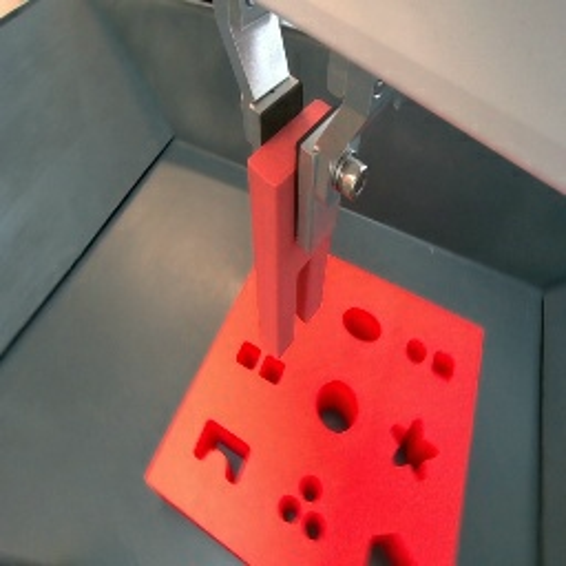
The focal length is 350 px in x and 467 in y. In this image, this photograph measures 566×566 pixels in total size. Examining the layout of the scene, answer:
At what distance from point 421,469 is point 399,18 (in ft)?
0.908

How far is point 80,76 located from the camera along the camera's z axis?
1.514ft

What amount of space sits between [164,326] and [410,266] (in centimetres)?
30.1

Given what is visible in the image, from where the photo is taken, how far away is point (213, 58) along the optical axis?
1.499 ft

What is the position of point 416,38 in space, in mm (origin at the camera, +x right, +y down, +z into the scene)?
(27, -36, 67)

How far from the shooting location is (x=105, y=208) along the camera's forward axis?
1.519ft

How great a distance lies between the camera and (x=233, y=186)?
0.496 meters

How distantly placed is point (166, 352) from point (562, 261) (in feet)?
1.474

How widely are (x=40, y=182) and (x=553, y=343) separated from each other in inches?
23.47

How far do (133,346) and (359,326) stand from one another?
0.247m

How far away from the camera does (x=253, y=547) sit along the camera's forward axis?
252mm

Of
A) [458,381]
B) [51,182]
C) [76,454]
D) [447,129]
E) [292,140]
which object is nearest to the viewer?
[292,140]

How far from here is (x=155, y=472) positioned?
0.909 feet

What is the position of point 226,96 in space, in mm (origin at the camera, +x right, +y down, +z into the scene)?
(-69, -193, 473)

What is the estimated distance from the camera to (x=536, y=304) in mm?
401

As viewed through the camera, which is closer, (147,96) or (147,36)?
(147,36)

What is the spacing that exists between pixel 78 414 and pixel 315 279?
0.297 metres

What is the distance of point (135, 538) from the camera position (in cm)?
30.0

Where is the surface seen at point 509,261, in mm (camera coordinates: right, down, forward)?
(279, -19, 410)

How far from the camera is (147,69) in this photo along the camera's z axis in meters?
0.506

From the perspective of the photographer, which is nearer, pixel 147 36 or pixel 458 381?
pixel 458 381

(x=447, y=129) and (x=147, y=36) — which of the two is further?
(x=147, y=36)

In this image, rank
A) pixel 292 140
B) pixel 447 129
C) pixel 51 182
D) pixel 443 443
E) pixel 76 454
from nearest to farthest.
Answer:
1. pixel 292 140
2. pixel 443 443
3. pixel 76 454
4. pixel 447 129
5. pixel 51 182
